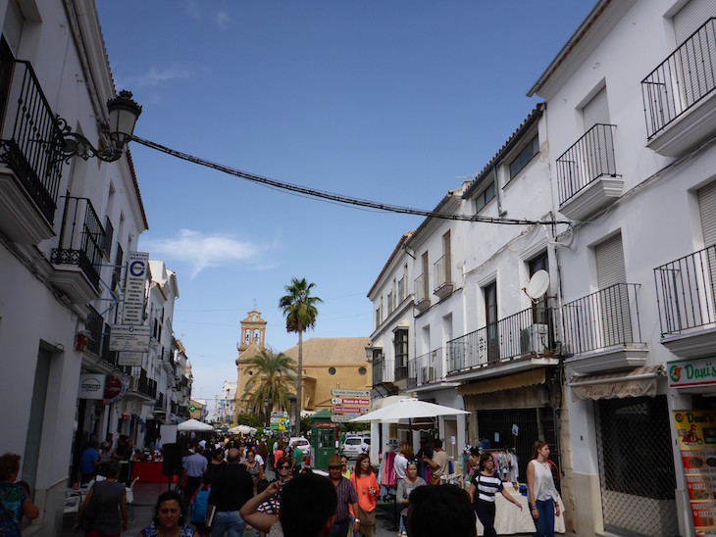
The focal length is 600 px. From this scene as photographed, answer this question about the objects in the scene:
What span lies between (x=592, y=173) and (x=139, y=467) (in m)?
17.0

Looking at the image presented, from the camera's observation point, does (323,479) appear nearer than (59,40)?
Yes

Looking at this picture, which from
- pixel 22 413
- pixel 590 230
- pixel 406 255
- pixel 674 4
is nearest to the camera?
pixel 22 413

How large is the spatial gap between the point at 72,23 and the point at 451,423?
16.5m

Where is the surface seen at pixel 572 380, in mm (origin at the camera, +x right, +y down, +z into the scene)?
(4399, 2305, 12234)

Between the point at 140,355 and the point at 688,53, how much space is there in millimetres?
20434

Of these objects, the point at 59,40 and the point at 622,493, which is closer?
the point at 59,40

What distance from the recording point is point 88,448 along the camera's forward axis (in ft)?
46.7

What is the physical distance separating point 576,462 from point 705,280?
5.17m

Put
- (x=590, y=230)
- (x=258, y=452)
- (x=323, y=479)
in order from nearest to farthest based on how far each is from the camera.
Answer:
(x=323, y=479), (x=590, y=230), (x=258, y=452)

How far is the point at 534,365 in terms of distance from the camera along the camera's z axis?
13.1m

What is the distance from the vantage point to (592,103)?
12.5m

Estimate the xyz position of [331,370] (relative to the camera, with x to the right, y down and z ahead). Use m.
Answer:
(-3.61, 13.70, 79.69)

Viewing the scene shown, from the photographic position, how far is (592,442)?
11.8m

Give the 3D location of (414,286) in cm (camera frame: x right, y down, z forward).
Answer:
(244, 79, 2581)

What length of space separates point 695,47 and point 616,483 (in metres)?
7.77

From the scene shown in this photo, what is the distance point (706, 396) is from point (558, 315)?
4.17m

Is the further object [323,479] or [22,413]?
[22,413]

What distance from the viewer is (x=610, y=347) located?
10758 mm

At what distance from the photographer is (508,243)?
16.1 meters

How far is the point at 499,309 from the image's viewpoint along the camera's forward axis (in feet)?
54.7

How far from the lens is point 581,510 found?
11.9 meters

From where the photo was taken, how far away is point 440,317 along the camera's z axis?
72.7 feet
